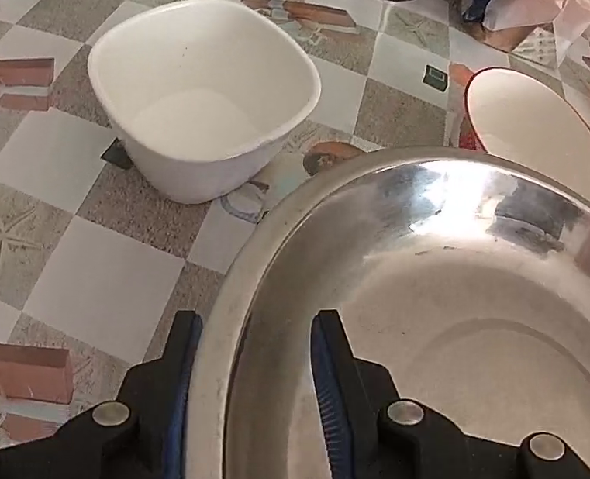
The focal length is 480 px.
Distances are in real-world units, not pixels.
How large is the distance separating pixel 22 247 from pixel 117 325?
0.067 m

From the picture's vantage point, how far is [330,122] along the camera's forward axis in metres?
0.307

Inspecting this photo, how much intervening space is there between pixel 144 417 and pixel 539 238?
169 millimetres

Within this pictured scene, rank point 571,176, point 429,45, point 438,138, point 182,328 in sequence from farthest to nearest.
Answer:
point 429,45 > point 438,138 > point 571,176 > point 182,328

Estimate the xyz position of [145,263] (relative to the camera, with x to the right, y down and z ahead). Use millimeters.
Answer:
(-76, 13, 234)

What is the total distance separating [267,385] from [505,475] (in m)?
0.074

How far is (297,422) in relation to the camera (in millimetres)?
132

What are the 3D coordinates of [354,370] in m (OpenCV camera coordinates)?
(0.013, 0.027, 0.096)

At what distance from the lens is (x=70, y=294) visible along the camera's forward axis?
217mm

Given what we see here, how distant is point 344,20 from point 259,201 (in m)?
0.196

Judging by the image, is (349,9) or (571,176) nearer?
(571,176)

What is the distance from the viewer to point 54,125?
257 mm

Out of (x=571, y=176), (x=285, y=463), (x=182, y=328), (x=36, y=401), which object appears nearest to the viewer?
(x=182, y=328)

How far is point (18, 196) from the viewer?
23.2cm

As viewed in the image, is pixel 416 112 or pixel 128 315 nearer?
pixel 128 315

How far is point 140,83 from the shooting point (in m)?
0.259

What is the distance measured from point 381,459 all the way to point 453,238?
117mm

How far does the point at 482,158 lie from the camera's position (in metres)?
0.170

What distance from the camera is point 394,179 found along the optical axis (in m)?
0.155

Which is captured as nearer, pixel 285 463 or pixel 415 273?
pixel 285 463

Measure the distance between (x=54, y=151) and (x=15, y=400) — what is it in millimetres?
144

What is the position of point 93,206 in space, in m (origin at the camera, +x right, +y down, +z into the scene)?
(-0.109, -0.017, 0.241)

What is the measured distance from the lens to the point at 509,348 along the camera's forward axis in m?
0.167
